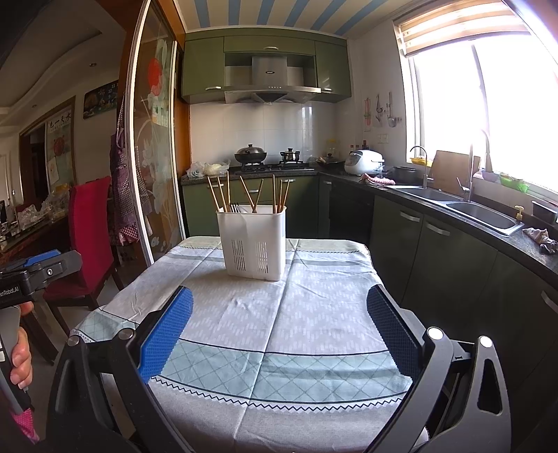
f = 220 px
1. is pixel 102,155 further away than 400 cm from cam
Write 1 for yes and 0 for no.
0
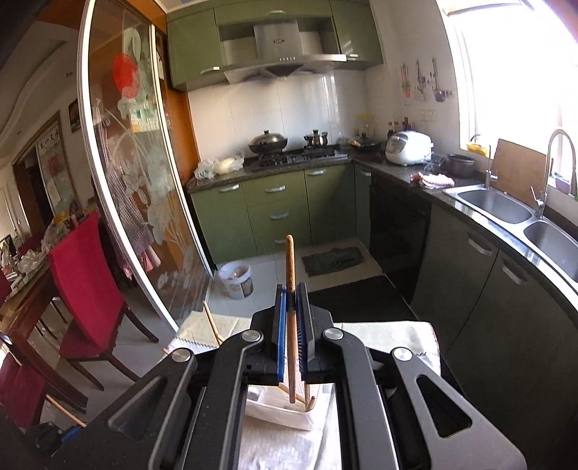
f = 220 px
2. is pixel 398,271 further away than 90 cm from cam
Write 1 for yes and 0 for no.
1
